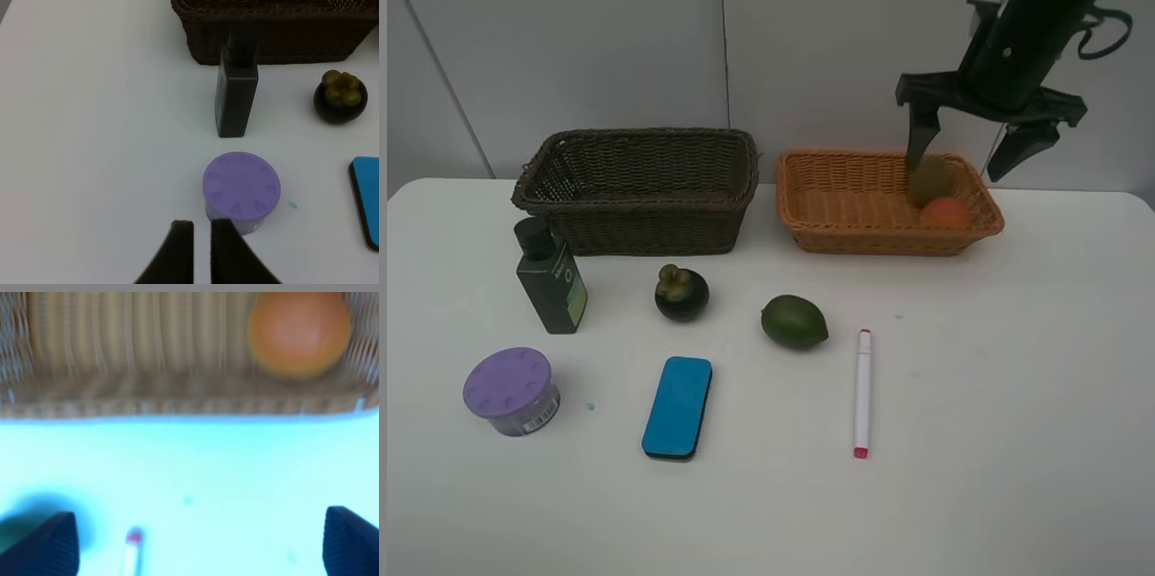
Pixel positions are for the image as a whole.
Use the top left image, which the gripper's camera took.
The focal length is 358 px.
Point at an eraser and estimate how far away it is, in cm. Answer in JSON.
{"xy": [366, 199], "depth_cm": 39.0}
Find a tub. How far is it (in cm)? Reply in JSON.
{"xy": [242, 186], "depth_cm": 34.9}
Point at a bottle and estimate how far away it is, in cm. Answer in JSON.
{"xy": [236, 95], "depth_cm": 38.4}
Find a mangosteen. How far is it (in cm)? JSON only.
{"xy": [340, 97], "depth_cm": 42.8}
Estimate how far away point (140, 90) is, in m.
0.49
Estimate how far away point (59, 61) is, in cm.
52.3
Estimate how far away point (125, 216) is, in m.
0.38
